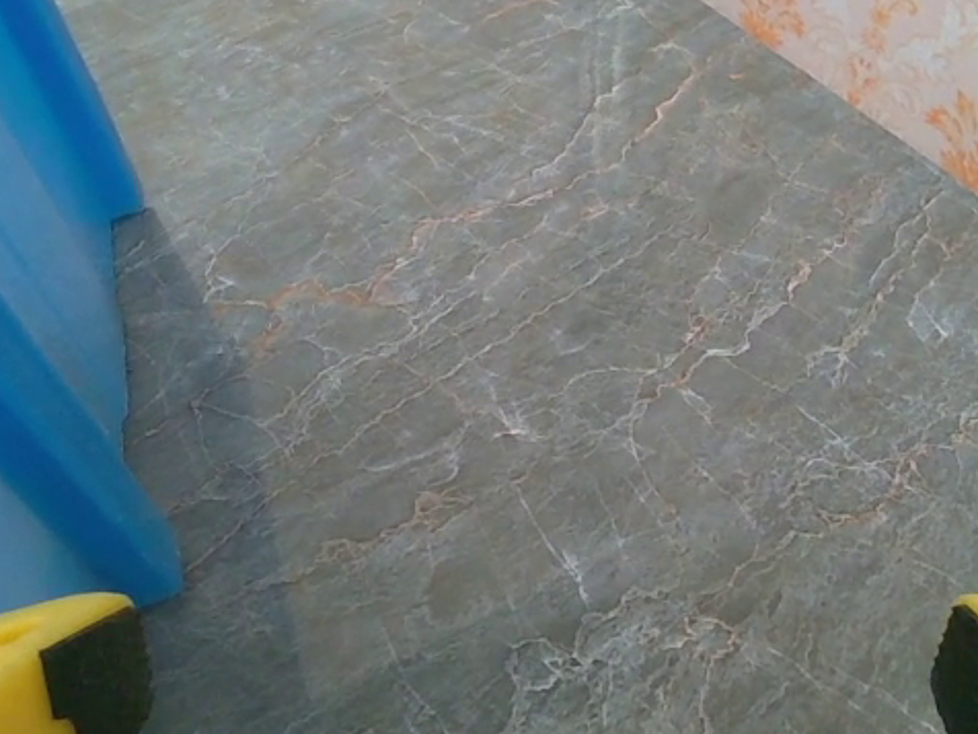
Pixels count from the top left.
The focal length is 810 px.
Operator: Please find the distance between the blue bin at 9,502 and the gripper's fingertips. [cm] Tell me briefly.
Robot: The Euclidean distance from the gripper fingertips to the blue bin at 9,502 is 8.4 cm.
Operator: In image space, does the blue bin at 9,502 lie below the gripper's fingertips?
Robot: No.
